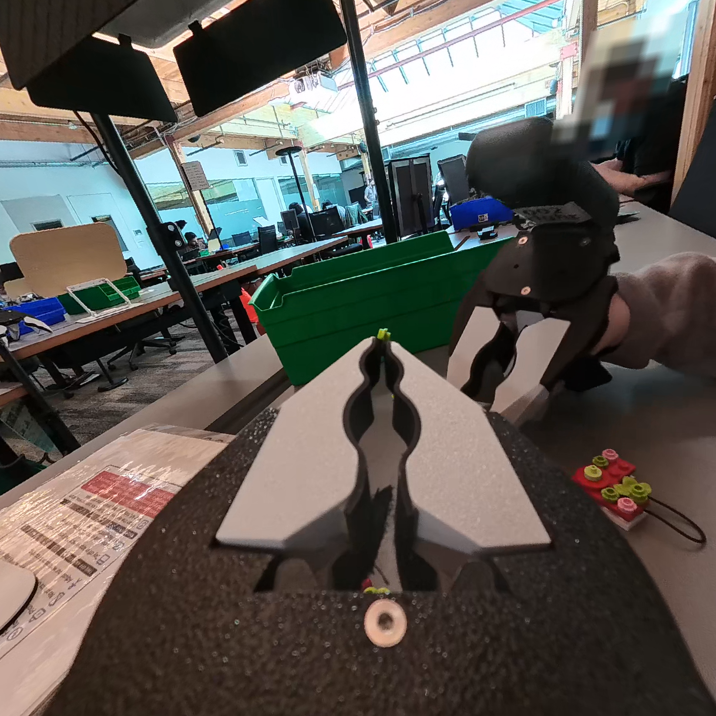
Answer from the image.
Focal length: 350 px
The range from the camera to pixel (x=204, y=275) is two hundred twenty centimetres.
Along the camera's viewing axis, pixel (x=132, y=184) is forty-seven centimetres out.
The distance between the camera and pixel (x=672, y=370) comes out to twenty-six centimetres.
Pixel (x=621, y=567) appears at a camera distance of six centimetres.
The depth offset of pixel (x=239, y=280) relative to pixel (x=683, y=482) is one hundred ninety-nine centimetres.
